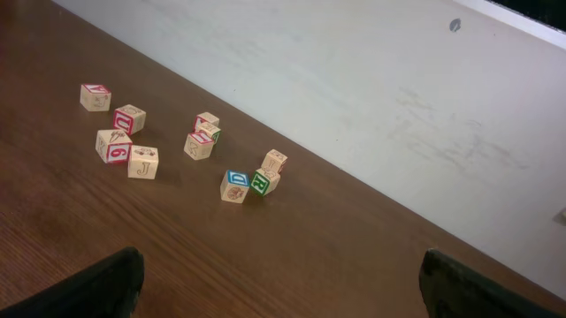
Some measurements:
The snail-printed cube located at (x=112, y=140) lies at roughly 347mm from the camera.
The estimated width of the snail-printed cube located at (x=112, y=140) is 42mm.
